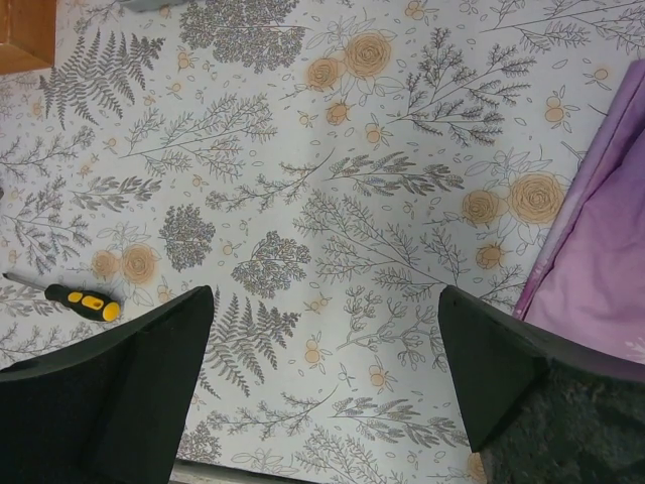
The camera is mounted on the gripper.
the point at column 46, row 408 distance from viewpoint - 6 cm.
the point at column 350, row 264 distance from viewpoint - 33 cm.
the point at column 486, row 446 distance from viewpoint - 10 cm.
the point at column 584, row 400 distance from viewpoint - 6 cm.
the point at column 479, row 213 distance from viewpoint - 31 cm.
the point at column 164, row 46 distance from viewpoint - 38 cm.
